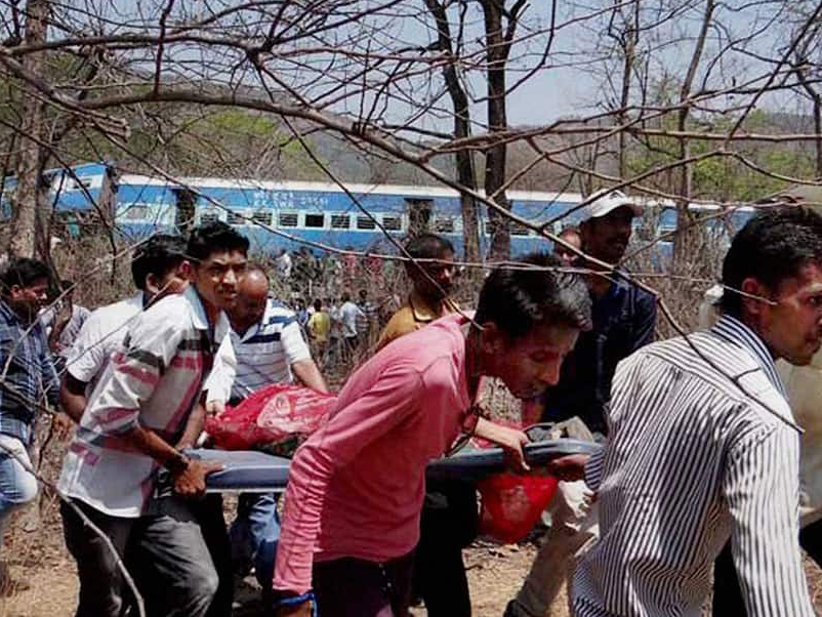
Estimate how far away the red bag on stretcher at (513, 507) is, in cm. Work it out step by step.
Opposite edges: (478, 489), (557, 489)
Actual span: about 26.3 cm
Span in the image = 557 - 478 = 79 px
Focal length: about 1170 px
Distance = focal length * actual span / span in the image = 1170 * 26.3 / 79 = 389.5 cm
